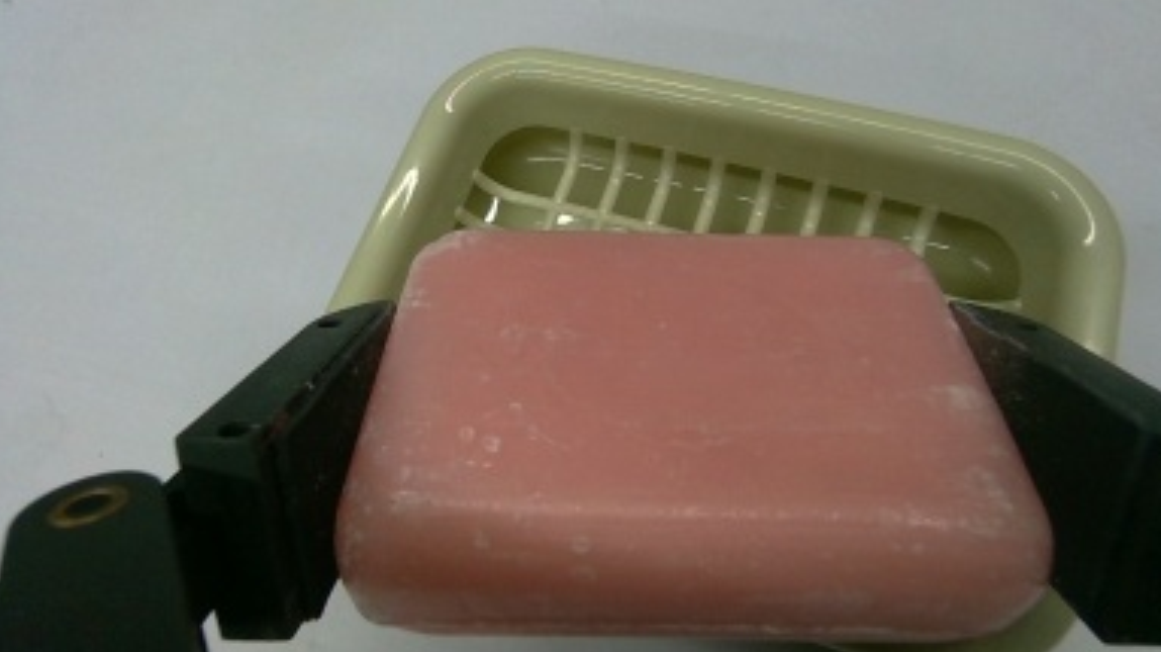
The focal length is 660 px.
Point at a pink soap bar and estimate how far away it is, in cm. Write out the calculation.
Location: (686, 444)
Edges: (364, 429), (1009, 443)
Size in the image = √((1009 - 364)² + (443 - 429)²) = 645 px
Actual size ≈ 6.8 cm
Distance = focal length × actual size / size in the image = 660 × 6.8 / 645 = 7.0 cm
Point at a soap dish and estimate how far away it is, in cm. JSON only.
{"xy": [565, 141], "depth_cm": 13.4}
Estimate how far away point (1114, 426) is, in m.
0.06
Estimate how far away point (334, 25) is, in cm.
17.8
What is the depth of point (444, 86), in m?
0.13
